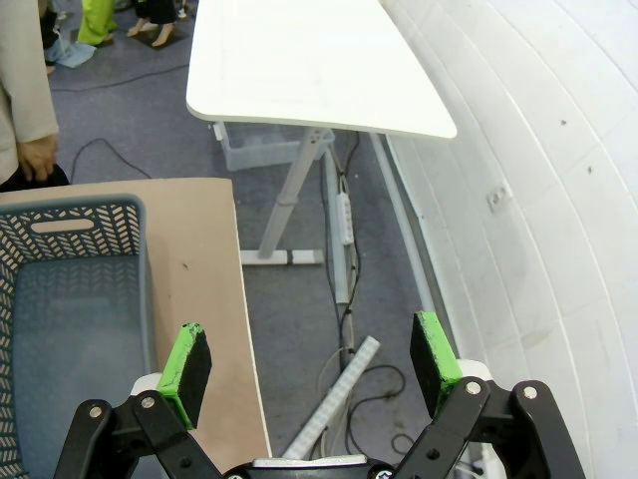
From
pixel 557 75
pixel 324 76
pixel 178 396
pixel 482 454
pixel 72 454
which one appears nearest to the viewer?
pixel 72 454

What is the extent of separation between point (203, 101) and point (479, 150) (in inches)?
42.94

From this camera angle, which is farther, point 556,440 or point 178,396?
point 178,396

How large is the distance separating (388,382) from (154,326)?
3.995ft

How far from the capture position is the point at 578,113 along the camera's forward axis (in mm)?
855

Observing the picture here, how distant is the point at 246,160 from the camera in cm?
161.7

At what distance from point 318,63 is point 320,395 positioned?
112.2cm

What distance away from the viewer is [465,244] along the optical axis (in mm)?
1434

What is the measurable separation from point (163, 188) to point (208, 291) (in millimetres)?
173

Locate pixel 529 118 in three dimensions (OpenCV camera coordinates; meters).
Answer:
(0.713, -0.440, 1.041)

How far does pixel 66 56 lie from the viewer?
1608mm

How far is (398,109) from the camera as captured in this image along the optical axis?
743mm

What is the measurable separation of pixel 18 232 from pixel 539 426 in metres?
0.486

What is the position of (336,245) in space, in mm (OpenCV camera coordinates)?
(74, -10, 1592)

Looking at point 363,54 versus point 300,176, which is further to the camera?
point 300,176

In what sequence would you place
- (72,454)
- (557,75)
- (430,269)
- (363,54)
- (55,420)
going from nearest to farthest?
1. (72,454)
2. (55,420)
3. (363,54)
4. (557,75)
5. (430,269)

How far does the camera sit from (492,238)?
1.277 m

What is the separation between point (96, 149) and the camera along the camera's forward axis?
145.8 centimetres

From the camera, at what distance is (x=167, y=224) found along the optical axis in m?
0.474

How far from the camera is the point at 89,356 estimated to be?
1.184 ft

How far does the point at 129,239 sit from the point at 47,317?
0.502ft

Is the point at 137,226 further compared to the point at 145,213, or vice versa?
the point at 137,226

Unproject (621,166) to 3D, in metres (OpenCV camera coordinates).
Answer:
(0.838, -0.227, 0.744)
